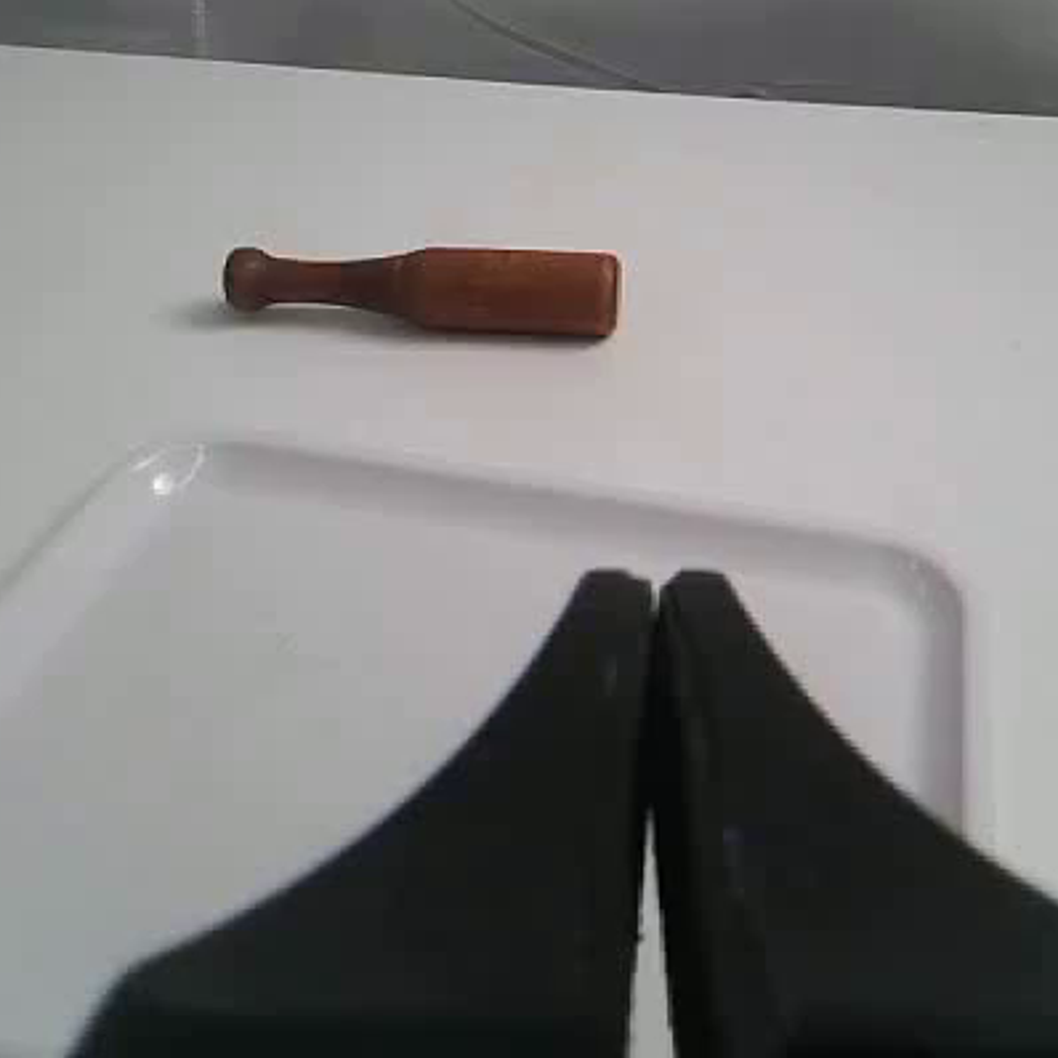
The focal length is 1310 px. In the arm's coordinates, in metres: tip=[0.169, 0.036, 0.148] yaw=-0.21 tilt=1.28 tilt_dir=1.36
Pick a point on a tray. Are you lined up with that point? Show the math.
Tray: at (190, 663)
Going straight down, the gripper lands: below the picture
Offset right in the picture ≈ -0.115 m
Offset up in the picture ≈ 0.160 m
Picture right, in the arm's axes = (cos(yaw), sin(yaw)) = (cos(-0.21), sin(-0.21)) = (0.978, -0.208)
Picture up, in the arm's axes = (-sin(yaw), cos(yaw)) = (0.208, 0.978)
Move = offset right * picture right + offset up * picture up = -0.115 * (0.978, -0.208) + 0.160 * (0.208, 0.978) = (-0.079, 0.180) m
Goal = tip + move = (0.169, 0.036) + (-0.079, 0.180) = (0.090, 0.216) m
Distance to move = sqrt((-0.079)^2 + 0.180^2) = 0.197 m
Lined up (within 0.02 m)? 0.197 >= 0.02, so no
